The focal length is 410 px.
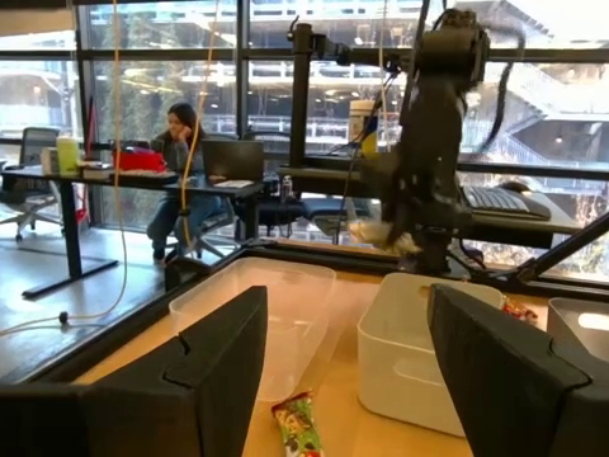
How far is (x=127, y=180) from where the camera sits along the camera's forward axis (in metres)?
2.18

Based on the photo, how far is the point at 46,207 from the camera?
11.654 ft

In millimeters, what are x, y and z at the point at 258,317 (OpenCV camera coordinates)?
(-10, 20, 91)

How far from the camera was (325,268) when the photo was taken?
0.76 m

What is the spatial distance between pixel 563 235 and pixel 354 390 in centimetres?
79.7

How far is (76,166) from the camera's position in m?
2.30

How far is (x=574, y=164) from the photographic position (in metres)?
2.61

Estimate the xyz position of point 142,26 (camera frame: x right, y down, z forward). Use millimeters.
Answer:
(-1247, -1558, 3148)

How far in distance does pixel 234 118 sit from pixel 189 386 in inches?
127.70

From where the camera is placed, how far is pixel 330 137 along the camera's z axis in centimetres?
275.5

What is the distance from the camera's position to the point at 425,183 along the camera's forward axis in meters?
0.50

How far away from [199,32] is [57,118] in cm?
158.1

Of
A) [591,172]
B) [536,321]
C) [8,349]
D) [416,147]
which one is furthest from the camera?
[591,172]

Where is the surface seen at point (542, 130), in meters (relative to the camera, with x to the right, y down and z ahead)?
(1.513, -0.626, 2.606)

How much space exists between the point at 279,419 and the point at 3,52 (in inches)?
177.26

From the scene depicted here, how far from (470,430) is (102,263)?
11.456 feet

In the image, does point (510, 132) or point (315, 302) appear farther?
point (510, 132)

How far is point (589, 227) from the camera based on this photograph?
2.235ft

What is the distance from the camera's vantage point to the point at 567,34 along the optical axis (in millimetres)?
2444

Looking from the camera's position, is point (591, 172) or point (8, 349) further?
point (591, 172)

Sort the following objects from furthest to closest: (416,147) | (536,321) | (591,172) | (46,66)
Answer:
(46,66)
(591,172)
(536,321)
(416,147)

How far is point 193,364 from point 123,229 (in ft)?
11.69

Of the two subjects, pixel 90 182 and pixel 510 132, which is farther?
pixel 510 132
